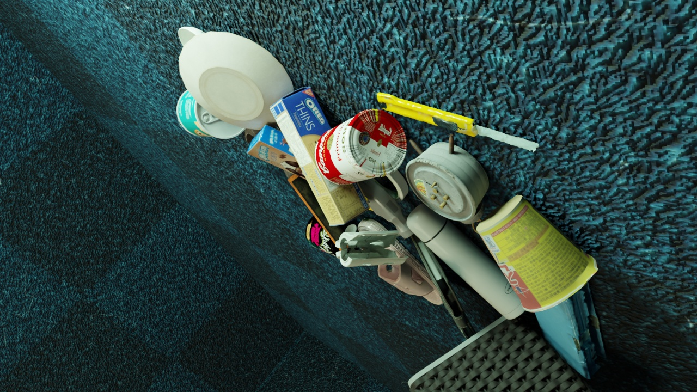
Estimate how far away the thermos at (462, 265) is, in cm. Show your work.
Edges: (412, 209), (523, 312)
Actual size parallel to the image plane ≈ 23.2 cm
Apparent size = √((523 - 412)² + (312 - 209)²) = 151 px
Focal length ≈ 500 px
Distance from the camera = focal length · actual size / apparent size = 500 · 23.2 / 151 = 76.8 cm
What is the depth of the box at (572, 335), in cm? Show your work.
Edges: (550, 308), (590, 378)
Actual size parallel to the image plane ≈ 11.7 cm
Apparent size = √((590 - 550)² + (378 - 308)²) = 81 px
Distance from the camera = focal length · actual size / apparent size = 500 · 11.7 / 81 = 72.2 cm
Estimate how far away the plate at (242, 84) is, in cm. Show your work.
Edges: (178, 29), (288, 93)
Actual size parallel to the image plane ≈ 19.9 cm
Apparent size = √((288 - 178)² + (93 - 29)²) = 127 px
Distance from the camera = focal length · actual size / apparent size = 500 · 19.9 / 127 = 78.3 cm
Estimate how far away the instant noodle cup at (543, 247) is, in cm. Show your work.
Edges: (501, 207), (569, 297)
Actual size parallel to the image plane ≈ 13.4 cm
Apparent size = √((569 - 501)² + (297 - 207)²) = 113 px
Distance from the camera = focal length · actual size / apparent size = 500 · 13.4 / 113 = 59.3 cm
